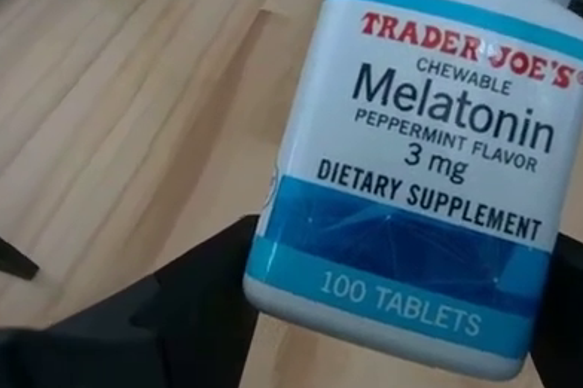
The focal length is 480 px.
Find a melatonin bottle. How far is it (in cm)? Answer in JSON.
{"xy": [408, 225], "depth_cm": 7.6}
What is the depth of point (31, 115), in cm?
40.9
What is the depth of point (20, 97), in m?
0.417
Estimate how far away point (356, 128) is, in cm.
7.8
